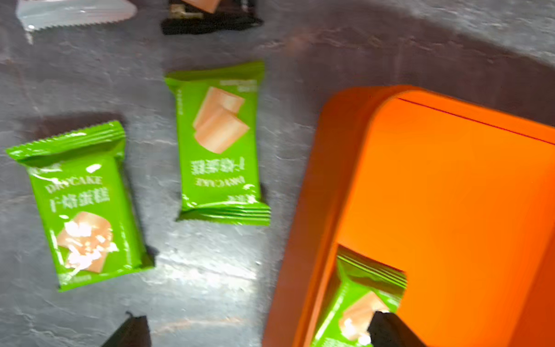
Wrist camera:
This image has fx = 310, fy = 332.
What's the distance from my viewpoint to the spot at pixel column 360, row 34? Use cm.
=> 18.0 centimetres
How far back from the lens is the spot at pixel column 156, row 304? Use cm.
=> 19.6 centimetres
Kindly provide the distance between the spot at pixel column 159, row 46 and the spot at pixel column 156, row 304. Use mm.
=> 146 millimetres
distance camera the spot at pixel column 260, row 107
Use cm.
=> 18.1 centimetres
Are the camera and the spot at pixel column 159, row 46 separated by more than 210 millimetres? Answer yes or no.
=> No
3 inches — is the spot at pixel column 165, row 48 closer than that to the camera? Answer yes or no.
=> No
